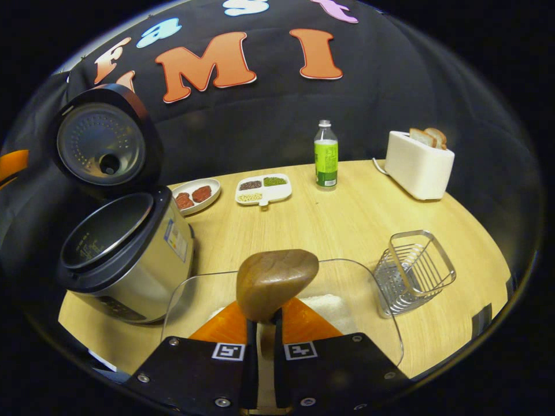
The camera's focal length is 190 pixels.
From the look of it, the rice tub located at (150, 266) is 174 millimetres from the camera.
Comparing point (264, 149) with the spoon located at (276, 280), the nearer to the camera is the spoon located at (276, 280).
Measured in 3D, the distance from the rice tub located at (150, 266) to point (330, 331) is 209 millimetres.
In terms of distance to the camera, between point (284, 340) and point (411, 262) the larger belongs to point (411, 262).
Going straight from point (411, 262) to the spoon located at (276, 280) covers 261 millimetres.
The estimated depth of point (244, 201) from the camera is 486 millimetres.
Seen from the camera, of point (332, 197) and point (140, 316) the further one is point (332, 197).
The distance between the lens and point (330, 331) is 80 millimetres.
